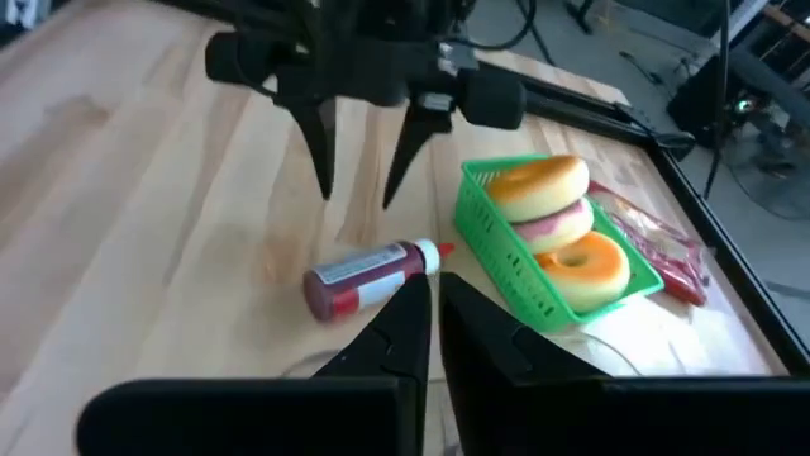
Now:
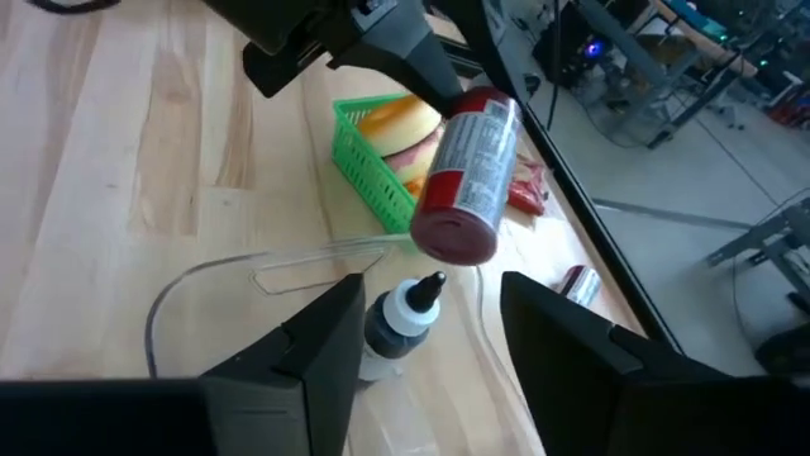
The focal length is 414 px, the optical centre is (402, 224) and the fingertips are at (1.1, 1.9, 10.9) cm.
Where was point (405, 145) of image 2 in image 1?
[542, 212]
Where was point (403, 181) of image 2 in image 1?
[534, 253]
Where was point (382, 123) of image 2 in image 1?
[518, 186]
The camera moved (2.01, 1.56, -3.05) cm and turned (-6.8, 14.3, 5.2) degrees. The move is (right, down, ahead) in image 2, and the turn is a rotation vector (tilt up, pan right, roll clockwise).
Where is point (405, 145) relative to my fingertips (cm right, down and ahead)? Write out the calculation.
In image 1: (542, 212)
Lens distortion: small
Without the rotation = (542, 212) rotated by (6.8, -14.3, -5.2) degrees = (431, 156)
Shift in x = 431 − 405 = 26 px
Pixels from centre = 431 − 402 = 29 px
Depth = (focal length × move right − pixels from centre × move ahead) / shift = (414 × 2.01 − 29 × (-3.05)) / 26 = (832.14 − (-88.45)) / 26 = 920.59 / 26 = 35.4 cm
Right of the camera = (x − centre x) × depth / focal length = (405 − 402) × 35.4 / 414 = 0.3 cm
Down from the camera = (y − centre y) × depth / focal length = (145 − 224) × 35.4 / 414 = -6.8 cm
From the fingertips = (right, down, depth) − fingertips = (0.3, -6.8, 35.4) − (1.1, 1.9, 10.9) = (-0.8, -8.7, 24.5) cm
Would the fingertips close on that exact spot? no
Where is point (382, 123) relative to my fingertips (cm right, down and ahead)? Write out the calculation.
In image 1: (518, 186)
Lens distortion: small
Without the rotation = (518, 186) rotated by (6.8, -14.3, -5.2) degrees = (407, 132)
Shift in x = 407 − 382 = 25 px
Pixels from centre = 407 − 402 = 5 px
Depth = (focal length × move right − pixels from centre × move ahead) / shift = (414 × 2.01 − 5 × (-3.05)) / 25 = (832.14 − (-15.25)) / 25 = 847.39 / 25 = 33.9 cm
Right of the camera = (x − centre x) × depth / focal length = (382 − 402) × 33.9 / 414 = -1.6 cm
Down from the camera = (y − centre y) × depth / focal length = (123 − 224) × 33.9 / 414 = -8.3 cm
From the fingertips = (right, down, depth) − fingertips = (-1.6, -8.3, 33.9) − (1.1, 1.9, 10.9) = (-2.7, -10.2, 23.0) cm
Would the fingertips close on that exact spot? no
